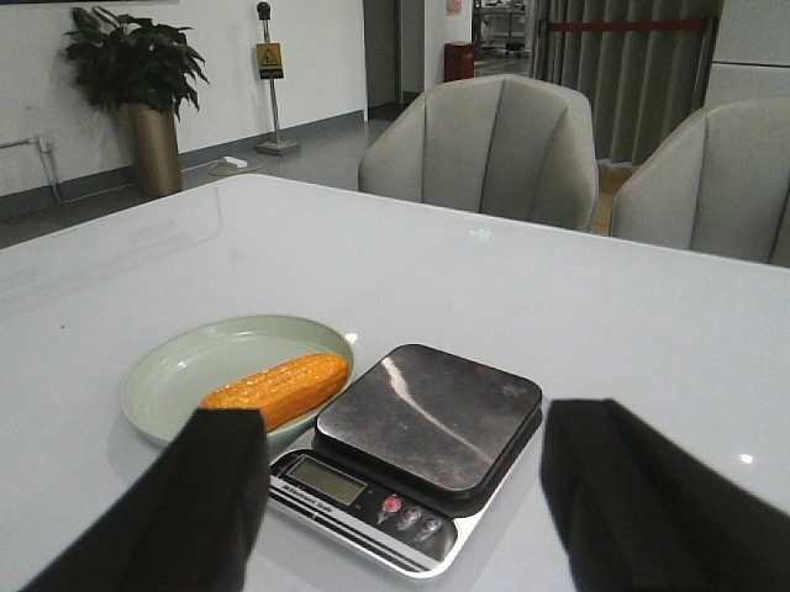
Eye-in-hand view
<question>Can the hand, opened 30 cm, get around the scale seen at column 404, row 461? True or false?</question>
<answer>True</answer>
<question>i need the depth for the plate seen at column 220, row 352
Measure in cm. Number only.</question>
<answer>59.5</answer>
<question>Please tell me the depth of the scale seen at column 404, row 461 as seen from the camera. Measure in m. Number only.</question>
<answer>0.410</answer>
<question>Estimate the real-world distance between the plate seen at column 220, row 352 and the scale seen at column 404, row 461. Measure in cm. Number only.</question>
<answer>26.1</answer>
